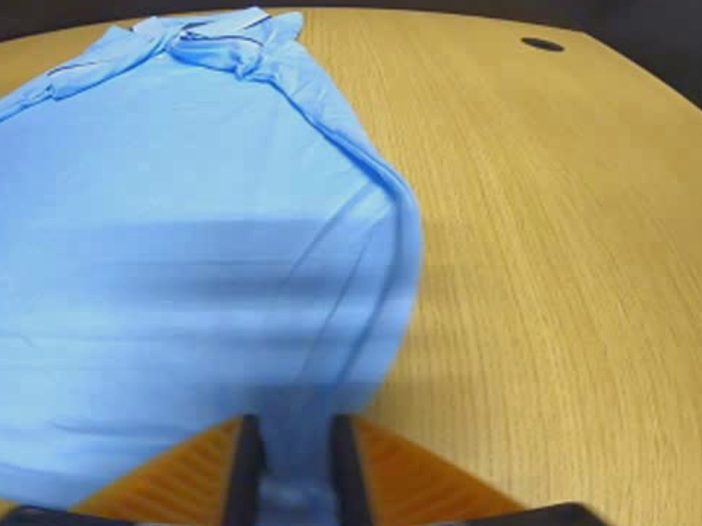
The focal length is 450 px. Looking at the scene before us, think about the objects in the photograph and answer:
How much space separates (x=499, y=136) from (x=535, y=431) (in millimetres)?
238

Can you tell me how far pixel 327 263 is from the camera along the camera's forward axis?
0.214 m

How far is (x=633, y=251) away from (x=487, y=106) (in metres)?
0.188

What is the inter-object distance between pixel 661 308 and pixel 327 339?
0.193 meters

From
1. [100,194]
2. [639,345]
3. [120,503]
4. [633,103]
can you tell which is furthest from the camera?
[633,103]

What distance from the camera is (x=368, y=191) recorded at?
0.824 ft

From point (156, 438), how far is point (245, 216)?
13.8cm

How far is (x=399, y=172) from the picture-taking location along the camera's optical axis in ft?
0.875

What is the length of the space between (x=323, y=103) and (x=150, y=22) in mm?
370

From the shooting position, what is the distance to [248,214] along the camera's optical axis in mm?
233

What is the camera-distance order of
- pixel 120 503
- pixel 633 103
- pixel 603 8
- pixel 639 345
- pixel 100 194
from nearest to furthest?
pixel 120 503, pixel 639 345, pixel 100 194, pixel 633 103, pixel 603 8

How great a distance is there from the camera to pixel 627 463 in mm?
144

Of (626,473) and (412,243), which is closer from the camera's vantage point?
(626,473)

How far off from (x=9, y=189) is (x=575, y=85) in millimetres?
551

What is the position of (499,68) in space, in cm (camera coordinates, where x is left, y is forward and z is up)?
(-16.8, 41.4, 23.6)

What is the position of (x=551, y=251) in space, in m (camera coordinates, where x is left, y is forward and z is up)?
(-0.113, 0.228, 0.007)

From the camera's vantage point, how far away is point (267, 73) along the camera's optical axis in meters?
0.349

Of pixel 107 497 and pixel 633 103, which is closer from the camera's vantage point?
pixel 107 497

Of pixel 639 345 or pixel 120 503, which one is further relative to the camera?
pixel 639 345

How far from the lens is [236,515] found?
8.0 cm

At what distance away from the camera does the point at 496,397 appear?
0.554 feet

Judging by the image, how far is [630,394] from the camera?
168 mm

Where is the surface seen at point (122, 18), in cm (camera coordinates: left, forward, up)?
(35.2, 53.5, 45.8)
